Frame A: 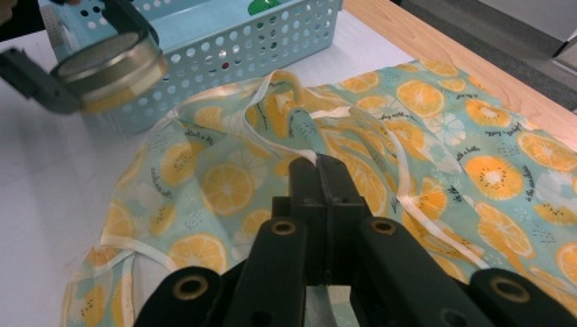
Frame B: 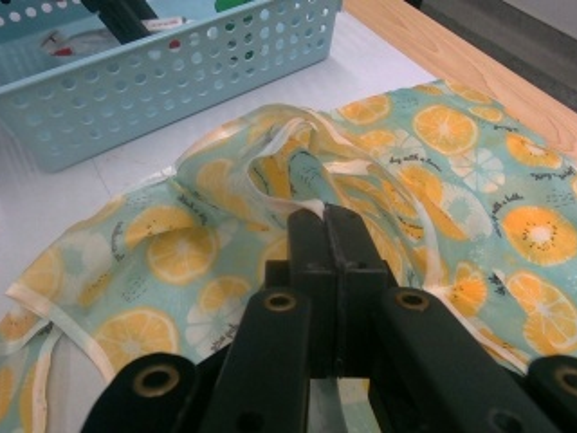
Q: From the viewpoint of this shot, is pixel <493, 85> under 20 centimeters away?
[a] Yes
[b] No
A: b
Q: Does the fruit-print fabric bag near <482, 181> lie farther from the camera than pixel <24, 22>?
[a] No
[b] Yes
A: a
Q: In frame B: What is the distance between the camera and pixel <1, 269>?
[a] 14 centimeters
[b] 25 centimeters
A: b
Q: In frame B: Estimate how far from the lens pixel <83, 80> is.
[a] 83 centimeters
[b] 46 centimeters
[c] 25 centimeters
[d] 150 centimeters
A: c
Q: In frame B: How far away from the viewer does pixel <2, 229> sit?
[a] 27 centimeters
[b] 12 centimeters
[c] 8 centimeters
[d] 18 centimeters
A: a
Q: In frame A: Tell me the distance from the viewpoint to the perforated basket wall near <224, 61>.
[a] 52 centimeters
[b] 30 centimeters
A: b
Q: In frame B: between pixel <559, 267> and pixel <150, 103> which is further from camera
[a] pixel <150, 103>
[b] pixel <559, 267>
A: a
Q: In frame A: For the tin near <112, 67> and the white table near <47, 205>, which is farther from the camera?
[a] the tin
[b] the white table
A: b
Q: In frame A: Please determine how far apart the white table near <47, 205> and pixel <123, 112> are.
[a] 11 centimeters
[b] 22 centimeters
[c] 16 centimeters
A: a
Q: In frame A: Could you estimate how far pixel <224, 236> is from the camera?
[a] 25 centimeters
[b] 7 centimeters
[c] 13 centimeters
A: a
